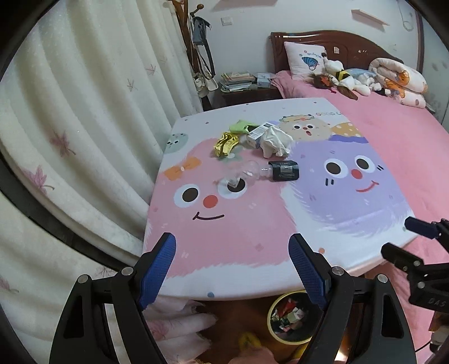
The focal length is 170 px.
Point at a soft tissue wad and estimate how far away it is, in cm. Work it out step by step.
Pixel: (275, 140)
Endpoints: (260, 139), (289, 147)
Size in the image = sqrt((289 - 260)^2 + (147 - 139)^2) = 30 px
Physical size ≈ 9.2 cm
Distance from the camera = focal length * physical size / size in the image = 170 * 9.2 / 30 = 52.1 cm
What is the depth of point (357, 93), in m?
0.967
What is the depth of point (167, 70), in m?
0.752
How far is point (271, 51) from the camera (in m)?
1.311
